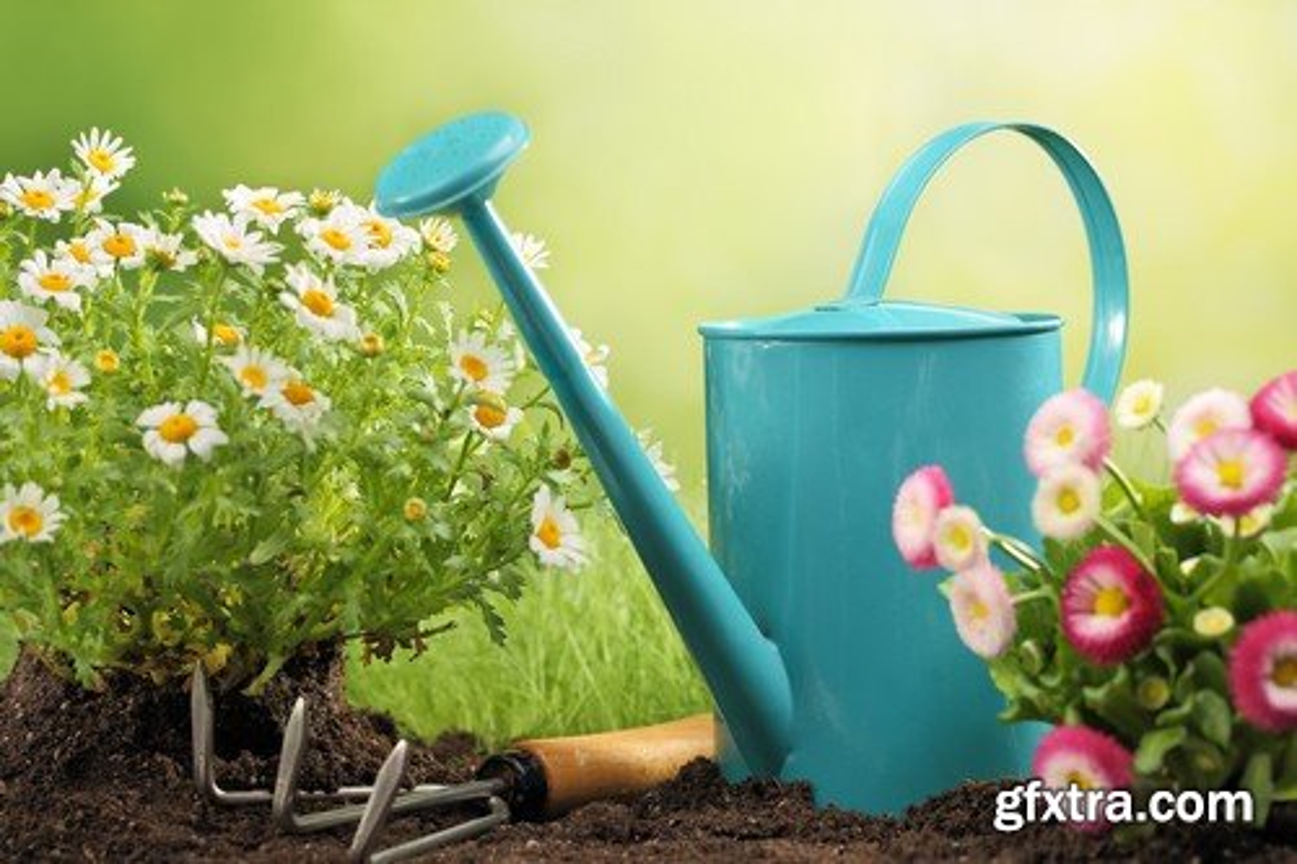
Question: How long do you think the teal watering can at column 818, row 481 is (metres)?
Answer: 0.35

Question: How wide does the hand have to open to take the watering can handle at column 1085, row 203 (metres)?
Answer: 0.12

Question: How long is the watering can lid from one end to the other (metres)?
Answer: 0.16

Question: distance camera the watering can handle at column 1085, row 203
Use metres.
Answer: 1.32

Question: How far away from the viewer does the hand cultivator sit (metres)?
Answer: 1.24

